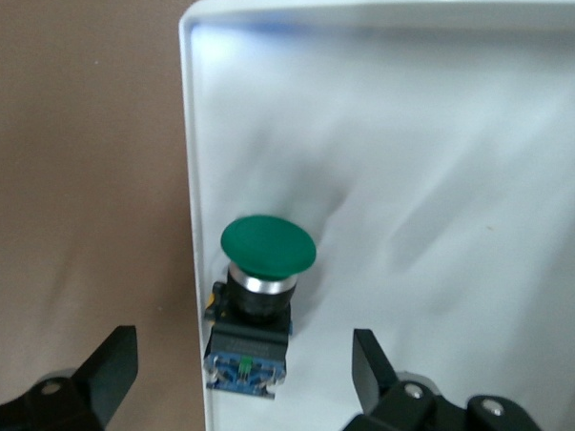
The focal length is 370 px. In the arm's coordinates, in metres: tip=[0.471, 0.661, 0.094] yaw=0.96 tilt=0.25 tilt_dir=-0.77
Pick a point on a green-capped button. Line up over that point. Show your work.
Green-capped button: at (271, 249)
Where the gripper would land: (251, 309)
Offset right in the picture ~ 0.009 m
Offset up in the picture ~ 0.025 m
Picture right, in the arm's axes = (cos(yaw), sin(yaw)) = (cos(0.96), sin(0.96)) = (0.574, 0.819)
Picture up, in the arm's axes = (-sin(yaw), cos(yaw)) = (-0.819, 0.574)
Move = offset right * picture right + offset up * picture up = 0.009 * (0.574, 0.819) + 0.025 * (-0.819, 0.574) = (-0.015, 0.022) m
New position = tip + move = (0.471, 0.661) + (-0.015, 0.022) = (0.456, 0.683) m
Distance to move = sqrt((-0.015)**2 + 0.022**2) = 0.027 m
Lined up before moving (within 0.02 m)? 0.027 >= 0.02, so no
